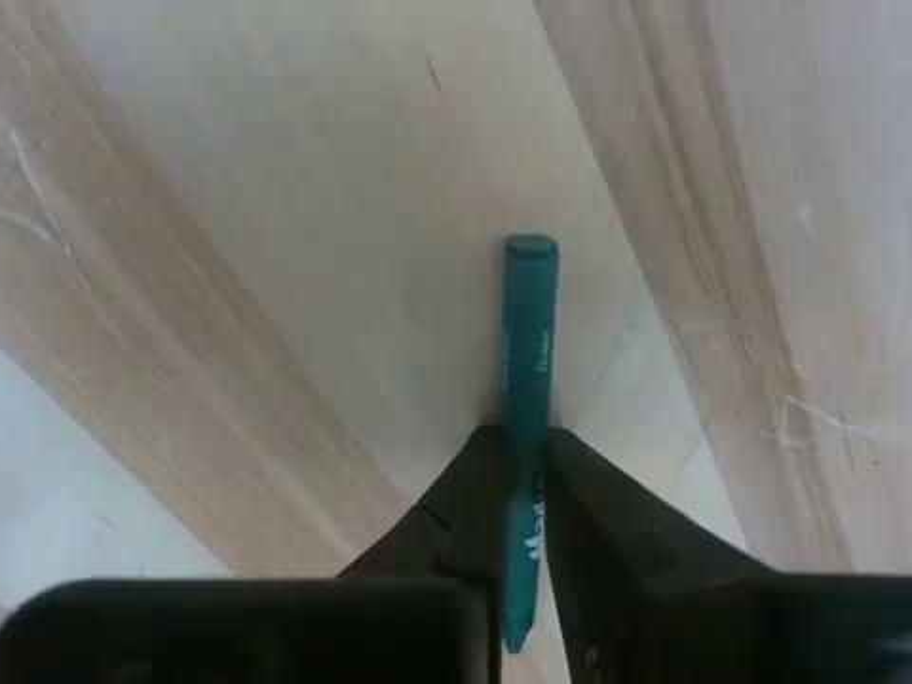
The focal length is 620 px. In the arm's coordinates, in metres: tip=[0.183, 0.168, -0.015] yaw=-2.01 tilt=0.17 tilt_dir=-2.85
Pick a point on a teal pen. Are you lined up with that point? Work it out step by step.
Teal pen: at (531, 342)
Spot straight below the gripper: (517, 450)
Error right in the picture: about 0.000 m
Error up in the picture: about 0.024 m
Picture right, in the arm's axes = (cos(yaw), sin(yaw)) = (cos(-2.01), sin(-2.01)) = (-0.425, -0.905)
Picture up, in the arm's axes = (-sin(yaw), cos(yaw)) = (0.905, -0.425)
Move = error right * picture right + error up * picture up = 0.000 * (-0.425, -0.905) + 0.024 * (0.905, -0.425) = (0.022, -0.010) m
New position = tip + move = (0.183, 0.168) + (0.022, -0.010) = (0.205, 0.158) m
Length of the move = sqrt(0.022^2 + (-0.010)^2) = 0.024 m
Lined up (within 0.02 m)? 0.024 >= 0.02, so no
